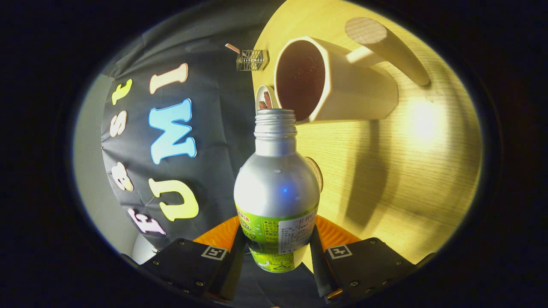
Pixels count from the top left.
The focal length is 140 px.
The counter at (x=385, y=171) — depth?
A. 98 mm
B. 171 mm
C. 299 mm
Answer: B. 171 mm
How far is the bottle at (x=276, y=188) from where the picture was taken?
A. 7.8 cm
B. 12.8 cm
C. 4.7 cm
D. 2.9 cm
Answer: A. 7.8 cm
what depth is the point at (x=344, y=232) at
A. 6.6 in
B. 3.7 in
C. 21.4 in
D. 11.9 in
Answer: B. 3.7 in
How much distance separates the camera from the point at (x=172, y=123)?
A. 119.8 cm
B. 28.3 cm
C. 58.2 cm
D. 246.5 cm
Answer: C. 58.2 cm
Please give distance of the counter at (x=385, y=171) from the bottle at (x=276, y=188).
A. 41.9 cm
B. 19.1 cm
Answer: B. 19.1 cm
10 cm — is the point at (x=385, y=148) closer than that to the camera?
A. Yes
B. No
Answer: B. No
